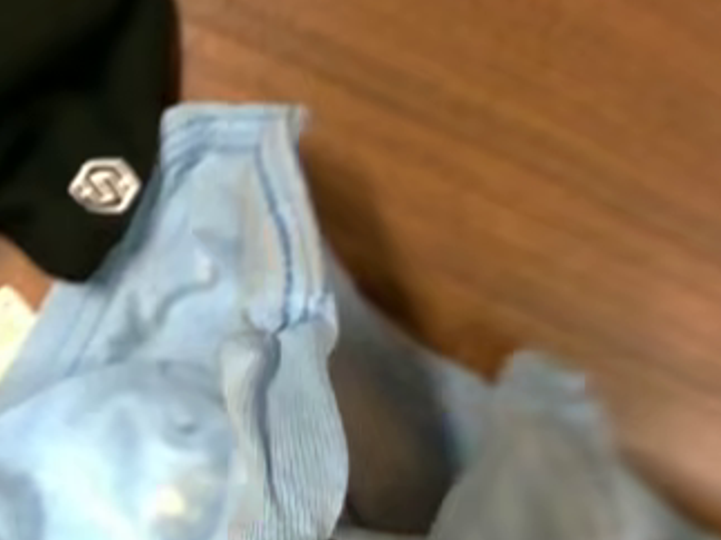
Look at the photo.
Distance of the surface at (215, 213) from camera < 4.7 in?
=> nope
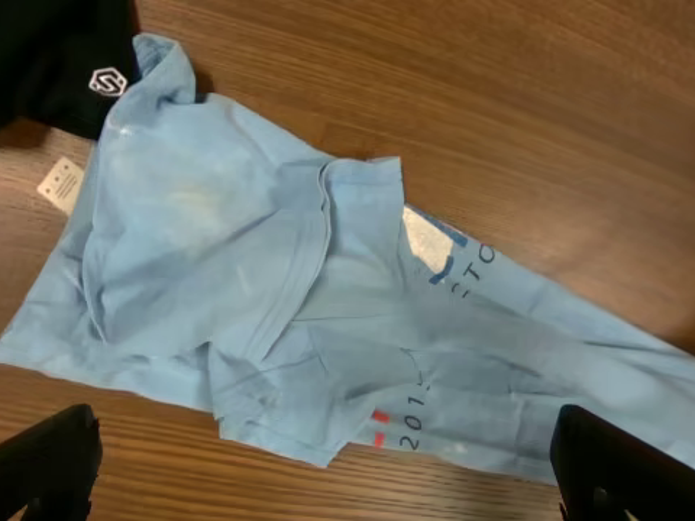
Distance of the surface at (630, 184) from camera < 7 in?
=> nope
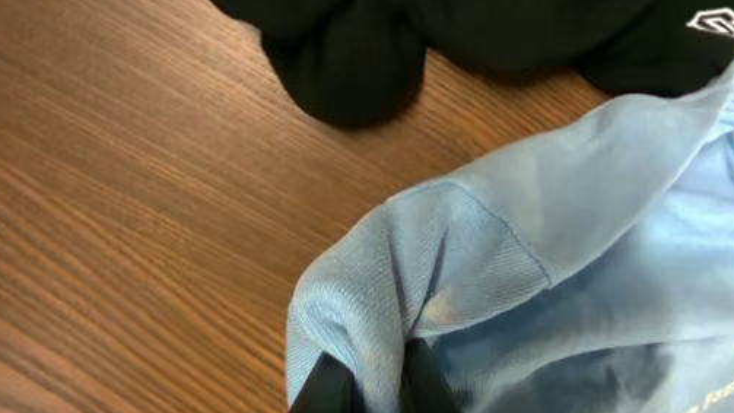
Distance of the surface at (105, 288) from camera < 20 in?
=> yep
